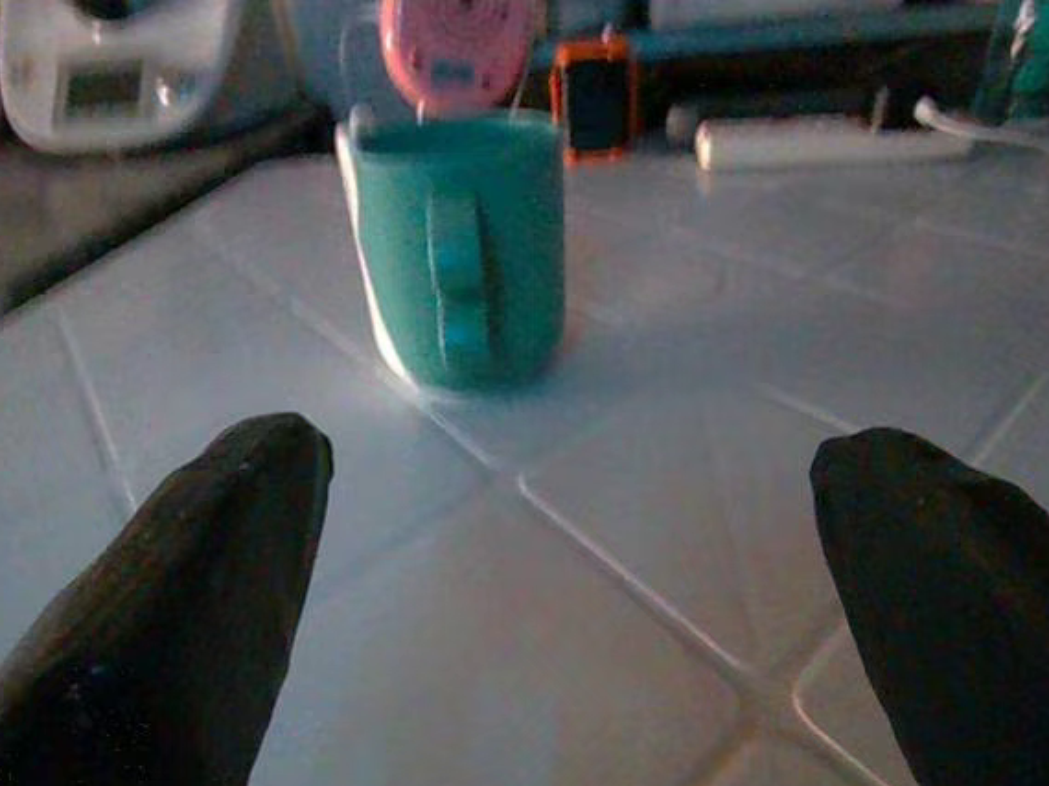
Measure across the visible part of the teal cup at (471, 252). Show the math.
Real size ~ 7.3 cm
Edges: (360, 261), (562, 246)
Apparent size = sqrt((562 - 360)**2 + (261 - 246)**2) = 203 px
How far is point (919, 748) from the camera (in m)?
0.078
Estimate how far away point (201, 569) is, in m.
0.068
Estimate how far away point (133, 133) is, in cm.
77.5
